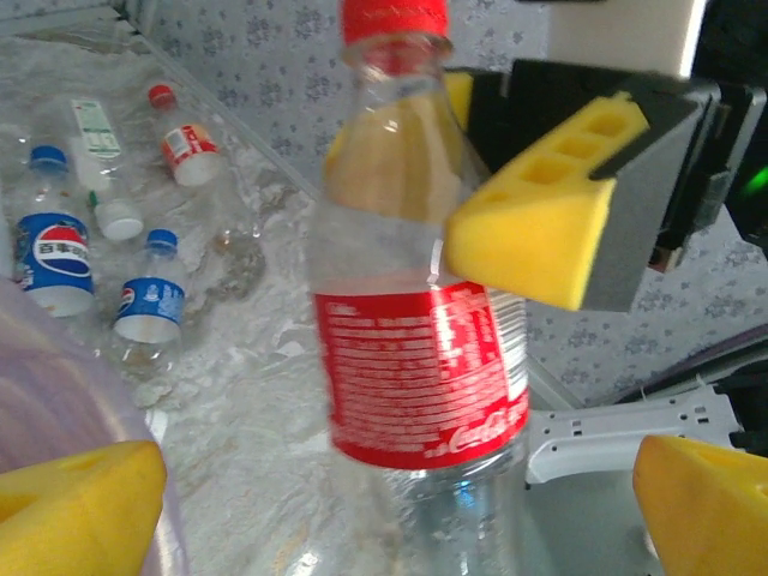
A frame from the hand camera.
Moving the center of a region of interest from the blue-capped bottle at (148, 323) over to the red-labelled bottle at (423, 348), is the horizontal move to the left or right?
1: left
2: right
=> 2: right
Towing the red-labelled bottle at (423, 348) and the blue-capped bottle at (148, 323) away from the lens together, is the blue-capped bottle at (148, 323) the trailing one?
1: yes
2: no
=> 2: no
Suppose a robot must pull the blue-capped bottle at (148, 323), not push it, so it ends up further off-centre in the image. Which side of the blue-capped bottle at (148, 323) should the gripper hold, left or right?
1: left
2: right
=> 1: left
